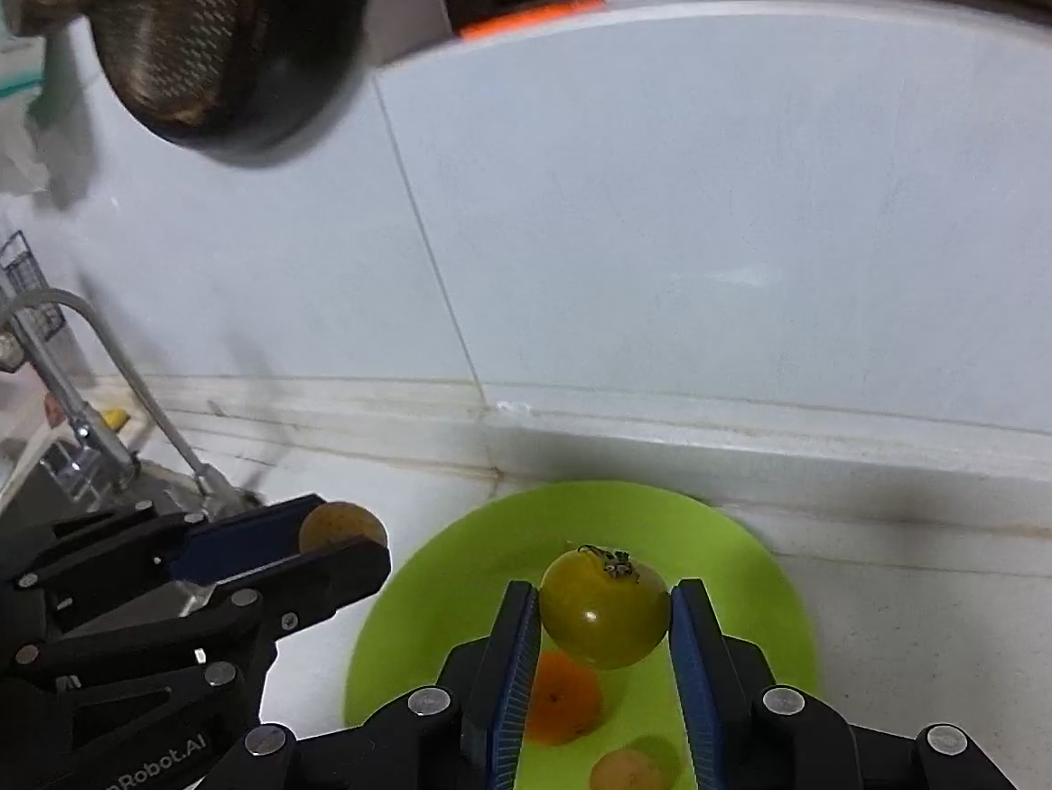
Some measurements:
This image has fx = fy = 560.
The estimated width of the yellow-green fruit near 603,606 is 1.1in.
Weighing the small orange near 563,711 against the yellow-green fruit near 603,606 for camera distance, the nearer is the yellow-green fruit.
